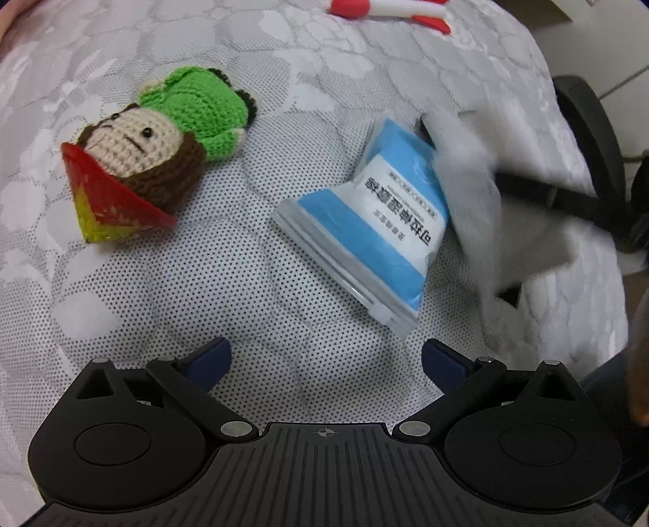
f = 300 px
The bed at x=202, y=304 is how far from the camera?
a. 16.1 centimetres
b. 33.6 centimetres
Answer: a. 16.1 centimetres
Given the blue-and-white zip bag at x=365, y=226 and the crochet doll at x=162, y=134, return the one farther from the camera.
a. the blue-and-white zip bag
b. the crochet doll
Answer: a. the blue-and-white zip bag
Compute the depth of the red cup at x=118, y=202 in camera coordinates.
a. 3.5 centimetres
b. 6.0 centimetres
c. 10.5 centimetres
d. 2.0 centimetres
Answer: c. 10.5 centimetres
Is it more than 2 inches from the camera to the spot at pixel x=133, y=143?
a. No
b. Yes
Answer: b. Yes
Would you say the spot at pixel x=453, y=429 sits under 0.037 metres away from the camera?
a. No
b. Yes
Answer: a. No
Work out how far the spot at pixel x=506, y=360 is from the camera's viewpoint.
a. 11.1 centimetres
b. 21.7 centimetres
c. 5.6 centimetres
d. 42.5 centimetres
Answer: b. 21.7 centimetres
